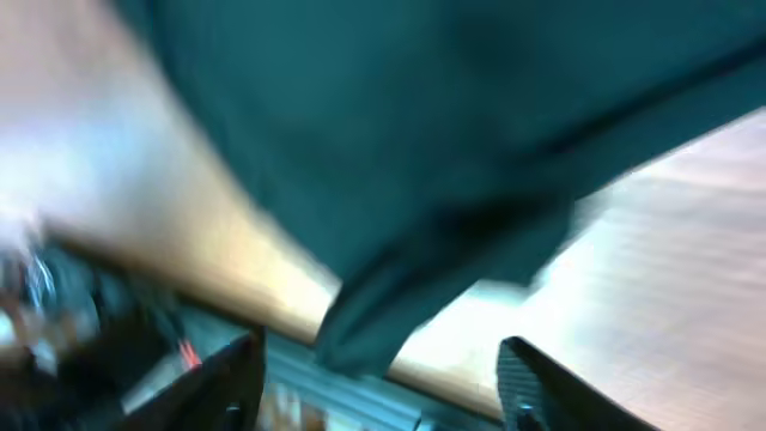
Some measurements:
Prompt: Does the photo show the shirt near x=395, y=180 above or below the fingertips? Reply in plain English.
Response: The shirt near x=395, y=180 appears above the fingertips in the photo.

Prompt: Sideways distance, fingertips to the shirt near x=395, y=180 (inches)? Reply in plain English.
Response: Probably 0.3 in to the right.

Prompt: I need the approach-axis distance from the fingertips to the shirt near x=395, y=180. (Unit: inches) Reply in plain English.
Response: About 5.1 in, forward only.

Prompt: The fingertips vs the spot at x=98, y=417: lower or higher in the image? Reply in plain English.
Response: The fingertips are higher in the image.

